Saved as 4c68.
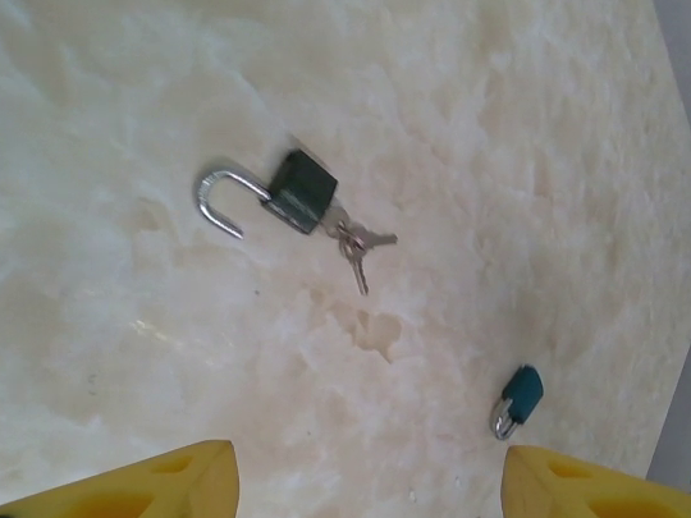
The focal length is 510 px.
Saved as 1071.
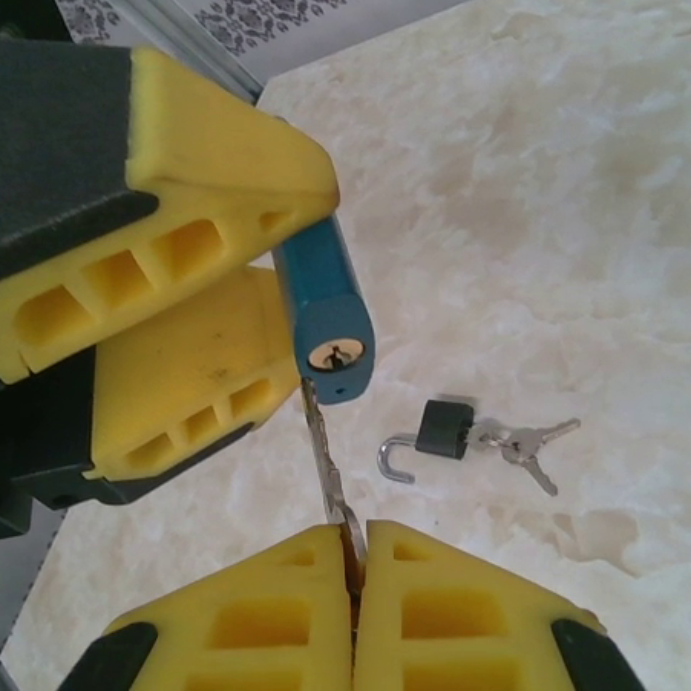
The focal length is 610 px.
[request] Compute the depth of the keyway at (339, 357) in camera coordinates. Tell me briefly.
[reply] The keyway at (339, 357) sits about 11.5 centimetres away.
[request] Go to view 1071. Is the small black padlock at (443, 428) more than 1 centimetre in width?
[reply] Yes
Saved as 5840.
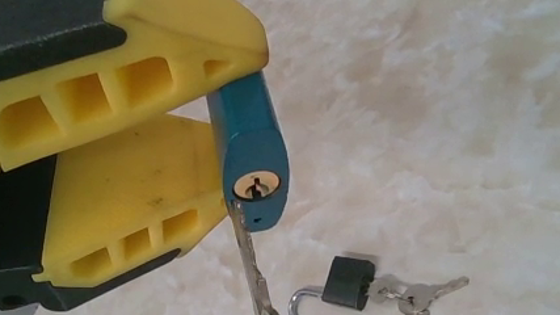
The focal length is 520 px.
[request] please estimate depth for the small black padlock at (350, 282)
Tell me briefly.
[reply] I'd estimate 33.1 centimetres.
